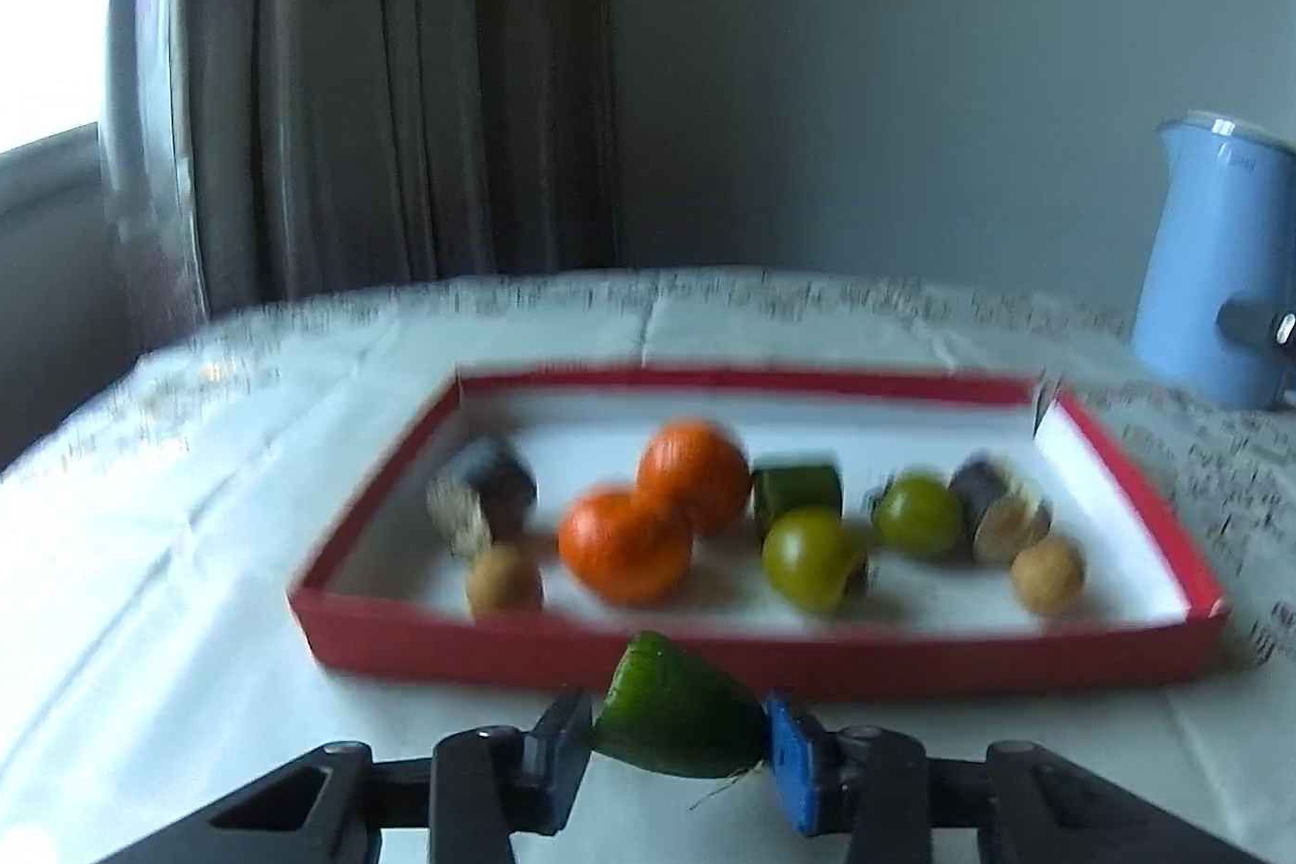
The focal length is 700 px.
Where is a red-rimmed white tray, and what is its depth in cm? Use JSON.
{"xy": [1125, 531], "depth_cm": 25.7}
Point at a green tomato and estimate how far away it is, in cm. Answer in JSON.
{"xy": [813, 556], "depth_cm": 22.3}
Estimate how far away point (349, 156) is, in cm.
71.1
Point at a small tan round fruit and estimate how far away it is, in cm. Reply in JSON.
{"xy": [505, 577], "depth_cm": 22.0}
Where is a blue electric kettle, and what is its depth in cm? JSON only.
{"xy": [1235, 226], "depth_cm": 37.0}
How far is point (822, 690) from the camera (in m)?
0.198
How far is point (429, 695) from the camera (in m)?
0.207
